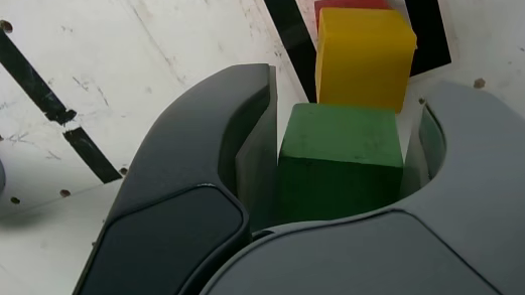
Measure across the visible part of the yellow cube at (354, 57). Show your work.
Physical size ≈ 4.2 cm
Edge pixels: (317, 55), (410, 62)
Size in pixels = √((410 − 317)² + (62 − 55)²) = 93 px
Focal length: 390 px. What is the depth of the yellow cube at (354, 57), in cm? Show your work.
Distance = focal length × physical size ÷ size in pixels = 390 × 4.2 ÷ 93 = 17.6 cm
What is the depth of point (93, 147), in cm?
31.8
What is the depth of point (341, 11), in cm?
20.9
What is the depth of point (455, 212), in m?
0.064
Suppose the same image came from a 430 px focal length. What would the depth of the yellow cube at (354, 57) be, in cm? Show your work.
Distance = focal length × physical size ÷ size in pixels = 430 × 4.2 ÷ 93 = 19.4 cm
